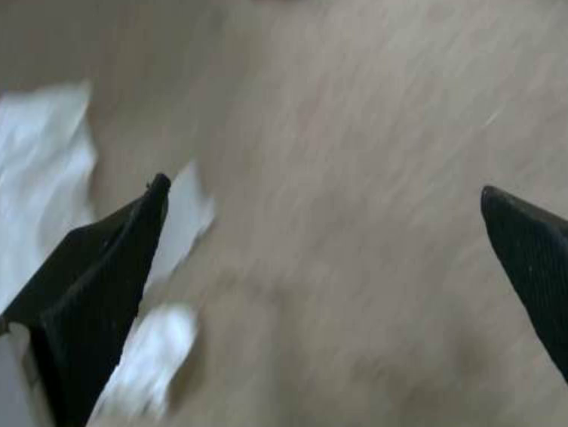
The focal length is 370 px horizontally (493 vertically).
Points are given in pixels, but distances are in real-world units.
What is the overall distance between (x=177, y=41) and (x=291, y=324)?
0.169 m

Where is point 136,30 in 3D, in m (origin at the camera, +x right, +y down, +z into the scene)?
(-0.106, -0.099, 0.265)

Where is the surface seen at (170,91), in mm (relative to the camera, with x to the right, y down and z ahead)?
(-76, -62, 250)

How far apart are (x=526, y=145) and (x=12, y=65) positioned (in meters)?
0.352

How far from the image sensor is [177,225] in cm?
22.4

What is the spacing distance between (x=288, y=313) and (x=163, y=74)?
0.150 metres

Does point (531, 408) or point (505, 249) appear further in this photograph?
point (531, 408)

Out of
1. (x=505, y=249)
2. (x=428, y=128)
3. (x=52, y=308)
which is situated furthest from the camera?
(x=428, y=128)

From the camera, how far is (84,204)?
229 mm

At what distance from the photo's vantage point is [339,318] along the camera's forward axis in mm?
206

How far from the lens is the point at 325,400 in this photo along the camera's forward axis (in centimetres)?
19.5

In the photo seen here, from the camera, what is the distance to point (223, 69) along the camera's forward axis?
254 millimetres

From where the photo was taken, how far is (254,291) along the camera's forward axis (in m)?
0.212

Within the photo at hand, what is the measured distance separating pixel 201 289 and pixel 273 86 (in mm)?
112

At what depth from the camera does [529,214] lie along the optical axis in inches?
3.83

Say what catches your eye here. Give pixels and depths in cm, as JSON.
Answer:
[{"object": "tissues", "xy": [18, 159], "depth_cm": 23.2}]

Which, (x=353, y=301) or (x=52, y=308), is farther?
(x=353, y=301)

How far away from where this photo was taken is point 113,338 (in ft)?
0.306
